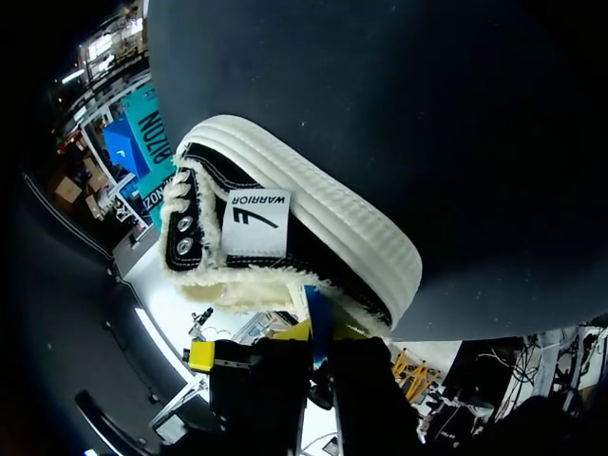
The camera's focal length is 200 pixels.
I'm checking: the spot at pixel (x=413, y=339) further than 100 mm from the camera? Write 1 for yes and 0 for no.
1

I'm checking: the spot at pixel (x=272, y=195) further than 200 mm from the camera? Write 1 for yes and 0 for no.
0

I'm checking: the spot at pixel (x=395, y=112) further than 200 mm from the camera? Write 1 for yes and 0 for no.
0

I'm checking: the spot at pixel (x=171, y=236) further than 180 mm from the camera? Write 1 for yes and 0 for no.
0

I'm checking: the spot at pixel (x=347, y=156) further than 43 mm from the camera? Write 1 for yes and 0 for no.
1

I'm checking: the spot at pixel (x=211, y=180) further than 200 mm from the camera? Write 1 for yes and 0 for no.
0

